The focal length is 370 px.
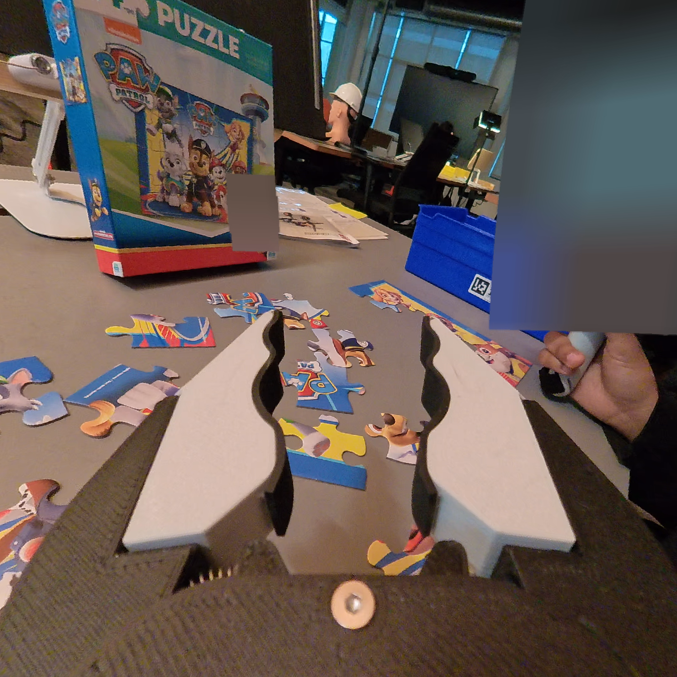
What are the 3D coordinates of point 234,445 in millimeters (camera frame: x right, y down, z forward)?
(-22, 23, 80)

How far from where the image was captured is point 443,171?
3.868m

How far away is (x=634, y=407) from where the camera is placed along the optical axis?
1.031 feet

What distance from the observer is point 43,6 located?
0.921ft

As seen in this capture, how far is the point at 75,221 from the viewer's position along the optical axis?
1.353 feet

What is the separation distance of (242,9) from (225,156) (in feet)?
0.616

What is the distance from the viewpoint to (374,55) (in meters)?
2.392

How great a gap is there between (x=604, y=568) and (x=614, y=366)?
1.098 feet

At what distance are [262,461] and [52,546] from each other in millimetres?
36

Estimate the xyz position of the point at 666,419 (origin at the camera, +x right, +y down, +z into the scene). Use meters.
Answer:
(0.285, 0.071, 0.297)

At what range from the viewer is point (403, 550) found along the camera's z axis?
7.35 inches

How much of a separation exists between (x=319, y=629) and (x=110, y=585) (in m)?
0.034

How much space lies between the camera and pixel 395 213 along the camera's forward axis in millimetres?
2538

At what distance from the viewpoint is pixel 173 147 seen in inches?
13.12

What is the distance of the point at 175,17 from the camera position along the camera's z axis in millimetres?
313

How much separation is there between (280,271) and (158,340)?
0.675 feet

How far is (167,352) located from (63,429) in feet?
0.280

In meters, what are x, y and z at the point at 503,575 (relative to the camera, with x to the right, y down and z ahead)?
(0.029, 0.042, 0.060)
